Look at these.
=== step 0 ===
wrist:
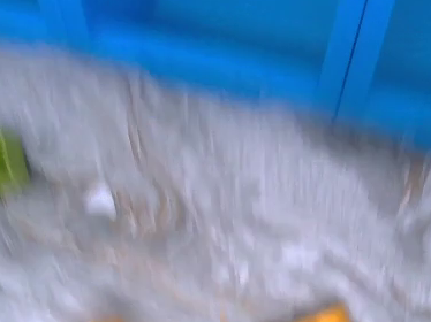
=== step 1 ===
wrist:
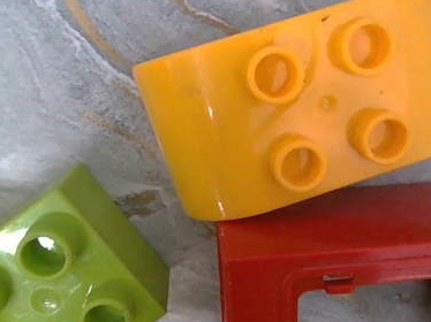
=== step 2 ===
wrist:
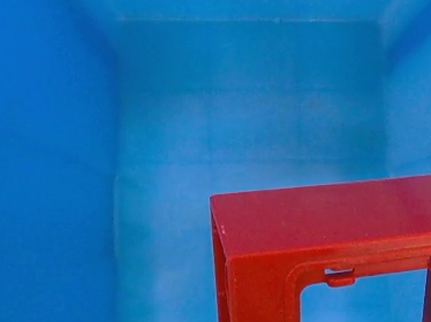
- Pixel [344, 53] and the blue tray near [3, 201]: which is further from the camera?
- pixel [344, 53]
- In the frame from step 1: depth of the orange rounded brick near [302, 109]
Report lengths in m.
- 0.077m
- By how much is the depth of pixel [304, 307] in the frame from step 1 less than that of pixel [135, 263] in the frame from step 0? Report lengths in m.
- 0.176m
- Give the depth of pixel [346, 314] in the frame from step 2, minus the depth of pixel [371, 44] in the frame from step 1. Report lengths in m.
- 0.119m
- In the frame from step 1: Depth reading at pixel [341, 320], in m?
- 0.111m
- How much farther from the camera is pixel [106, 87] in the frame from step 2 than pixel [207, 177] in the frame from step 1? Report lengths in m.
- 0.113m
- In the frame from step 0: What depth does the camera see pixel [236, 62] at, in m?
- 0.242m
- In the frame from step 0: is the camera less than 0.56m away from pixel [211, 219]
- yep
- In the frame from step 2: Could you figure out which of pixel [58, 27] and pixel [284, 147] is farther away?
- pixel [284, 147]
